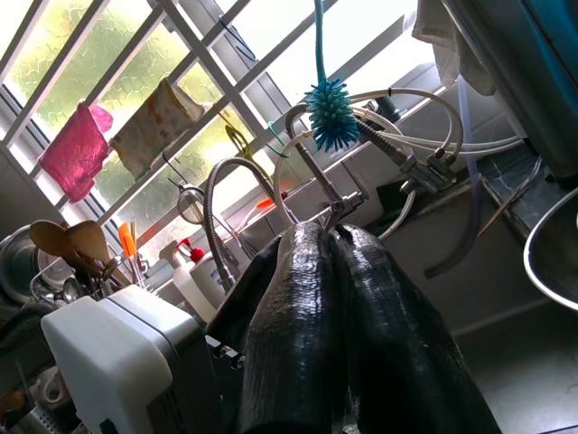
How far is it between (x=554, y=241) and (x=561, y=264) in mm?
22

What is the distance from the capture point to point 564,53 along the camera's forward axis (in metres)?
0.294

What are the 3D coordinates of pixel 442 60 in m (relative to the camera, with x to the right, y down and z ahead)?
(0.224, -0.221, 0.518)

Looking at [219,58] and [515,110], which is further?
[219,58]

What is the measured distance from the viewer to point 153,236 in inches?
34.23

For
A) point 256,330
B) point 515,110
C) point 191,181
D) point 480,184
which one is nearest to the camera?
point 256,330

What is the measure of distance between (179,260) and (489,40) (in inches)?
27.06

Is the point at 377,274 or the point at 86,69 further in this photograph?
the point at 86,69

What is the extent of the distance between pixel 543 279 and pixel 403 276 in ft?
0.682

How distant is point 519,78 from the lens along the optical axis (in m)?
0.322

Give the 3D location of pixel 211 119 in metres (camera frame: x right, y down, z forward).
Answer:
(-0.154, -0.185, 0.722)

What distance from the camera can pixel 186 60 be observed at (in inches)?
27.51

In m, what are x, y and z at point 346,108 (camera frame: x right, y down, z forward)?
(0.071, -0.127, 0.440)

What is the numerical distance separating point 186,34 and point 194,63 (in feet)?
0.172

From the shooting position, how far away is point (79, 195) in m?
0.892

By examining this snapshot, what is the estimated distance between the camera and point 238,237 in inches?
30.27

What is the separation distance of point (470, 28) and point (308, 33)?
1.133 ft

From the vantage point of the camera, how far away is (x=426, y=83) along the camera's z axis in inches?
23.45

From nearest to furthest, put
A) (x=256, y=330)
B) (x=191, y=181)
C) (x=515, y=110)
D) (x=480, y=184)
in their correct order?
(x=256, y=330)
(x=515, y=110)
(x=480, y=184)
(x=191, y=181)

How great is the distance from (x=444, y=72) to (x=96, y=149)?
2.443 ft

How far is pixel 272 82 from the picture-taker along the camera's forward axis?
723 millimetres

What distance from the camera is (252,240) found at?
0.762 meters
